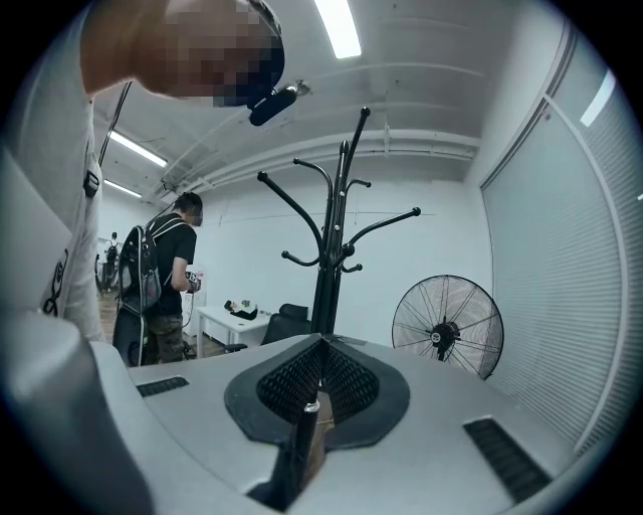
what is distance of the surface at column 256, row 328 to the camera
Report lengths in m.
Roughly 1.44 meters
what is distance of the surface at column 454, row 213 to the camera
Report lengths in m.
Roughly 1.34 meters
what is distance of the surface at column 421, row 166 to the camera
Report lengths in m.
Roughly 1.57 meters
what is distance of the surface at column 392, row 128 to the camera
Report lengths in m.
Roughly 1.50 meters
